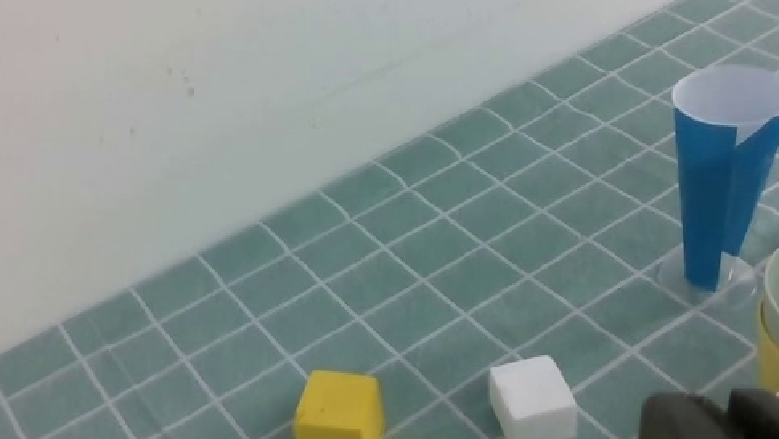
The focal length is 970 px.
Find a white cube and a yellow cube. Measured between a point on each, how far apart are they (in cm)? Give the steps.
White cube: pixel (530, 394), depth ≈ 48.2 cm
Yellow cube: pixel (341, 422), depth ≈ 48.0 cm
Offset in the image plane ≈ 9.4 cm
Depth offset = 48.2 - 48.0 = 0.2 cm
Total distance = √(offset in the image plane² + depth offset²) = √(9.4² + 0.2²) = 9.4 cm
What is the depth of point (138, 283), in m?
0.648
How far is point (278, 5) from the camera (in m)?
0.620
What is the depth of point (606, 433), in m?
0.497
